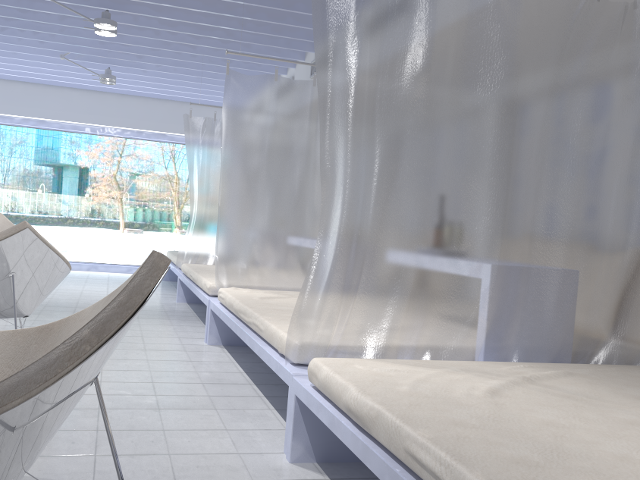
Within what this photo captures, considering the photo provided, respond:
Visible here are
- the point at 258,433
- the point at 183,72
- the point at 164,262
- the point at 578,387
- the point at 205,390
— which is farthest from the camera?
the point at 183,72

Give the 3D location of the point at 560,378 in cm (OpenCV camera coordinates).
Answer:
(79, 45, 223)

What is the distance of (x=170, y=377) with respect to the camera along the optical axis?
137 inches

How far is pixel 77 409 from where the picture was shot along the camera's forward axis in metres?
2.79

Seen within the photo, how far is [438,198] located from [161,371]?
1.89 metres

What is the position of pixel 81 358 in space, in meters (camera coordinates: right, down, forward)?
(-0.43, 0.22, 1.21)

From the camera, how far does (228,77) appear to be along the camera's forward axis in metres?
4.51

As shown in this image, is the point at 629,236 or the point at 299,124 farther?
the point at 299,124

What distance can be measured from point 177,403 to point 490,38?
2.02 m

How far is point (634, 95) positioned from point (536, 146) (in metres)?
0.47

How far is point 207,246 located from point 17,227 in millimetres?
3390

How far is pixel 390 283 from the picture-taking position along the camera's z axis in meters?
2.52

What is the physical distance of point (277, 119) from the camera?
4636mm

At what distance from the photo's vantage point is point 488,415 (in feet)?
5.59

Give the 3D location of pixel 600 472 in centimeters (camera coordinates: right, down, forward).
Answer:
(55, 46, 134)

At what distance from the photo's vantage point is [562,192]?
274 centimetres

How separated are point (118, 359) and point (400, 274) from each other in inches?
79.8

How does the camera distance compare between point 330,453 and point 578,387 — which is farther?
point 330,453

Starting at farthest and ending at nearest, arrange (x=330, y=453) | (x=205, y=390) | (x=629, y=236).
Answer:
(x=205, y=390) → (x=629, y=236) → (x=330, y=453)

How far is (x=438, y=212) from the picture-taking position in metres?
2.57

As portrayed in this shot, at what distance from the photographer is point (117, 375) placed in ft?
11.2

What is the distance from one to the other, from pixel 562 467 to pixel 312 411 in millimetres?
963

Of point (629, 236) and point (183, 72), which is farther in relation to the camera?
point (183, 72)
